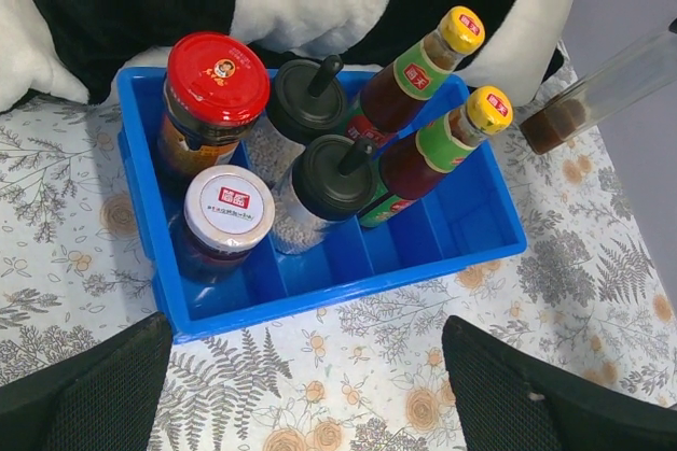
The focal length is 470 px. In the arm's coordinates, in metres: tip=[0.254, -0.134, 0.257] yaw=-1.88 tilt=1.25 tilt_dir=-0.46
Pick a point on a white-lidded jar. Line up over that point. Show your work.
White-lidded jar: at (228, 209)
Going straight down, the gripper lands at: (178, 383)
Error right in the picture ≈ 0.005 m
Error up in the picture ≈ 0.107 m
Picture right, in the arm's axes = (cos(yaw), sin(yaw)) = (cos(-1.88), sin(-1.88)) = (-0.304, -0.953)
Picture up, in the arm's axes = (-sin(yaw), cos(yaw)) = (0.953, -0.304)
Move = error right × picture right + error up × picture up = 0.005 × (-0.304, -0.953) + 0.107 × (0.953, -0.304) = (0.100, -0.037) m
Goal = tip + move = (0.254, -0.134) + (0.100, -0.037) = (0.354, -0.171) m
Length of the move = √(0.100² + (-0.037)²) = 0.107 m
Already lined up (within 0.02 m)? 0.107 ≥ 0.02, so no
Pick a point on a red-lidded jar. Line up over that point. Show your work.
Red-lidded jar: at (216, 85)
Going straight down, the gripper lands at: (178, 383)
Error right in the picture ≈ -0.019 m, after correcting for the viewing angle (in raw pixels, the point is right of the landing spot)
Error up in the picture ≈ 0.168 m
Picture right, in the arm's axes = (cos(yaw), sin(yaw)) = (cos(-1.88), sin(-1.88)) = (-0.304, -0.953)
Picture up, in the arm's axes = (-sin(yaw), cos(yaw)) = (0.953, -0.304)
Move = error right × picture right + error up × picture up = -0.019 × (-0.304, -0.953) + 0.168 × (0.953, -0.304) = (0.166, -0.033) m
Goal = tip + move = (0.254, -0.134) + (0.166, -0.033) = (0.420, -0.167) m
Length of the move = √(0.166² + (-0.033)²) = 0.169 m
Already lined up (within 0.02 m)? 0.169 ≥ 0.02, so no
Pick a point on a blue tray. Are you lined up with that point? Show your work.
Blue tray: at (456, 230)
Going straight down, the gripper lands at: (178, 383)
Error right in the picture ≈ 0.283 m
Error up in the picture ≈ 0.178 m
Picture right, in the arm's axes = (cos(yaw), sin(yaw)) = (cos(-1.88), sin(-1.88)) = (-0.304, -0.953)
Picture up, in the arm's axes = (-sin(yaw), cos(yaw)) = (0.953, -0.304)
Move = error right × picture right + error up × picture up = 0.283 × (-0.304, -0.953) + 0.178 × (0.953, -0.304) = (0.084, -0.324) m
Goal = tip + move = (0.254, -0.134) + (0.084, -0.324) = (0.338, -0.458) m
Length of the move = √(0.084² + (-0.324)²) = 0.335 m
Lined up (within 0.02 m)? 0.335 ≥ 0.02, so no
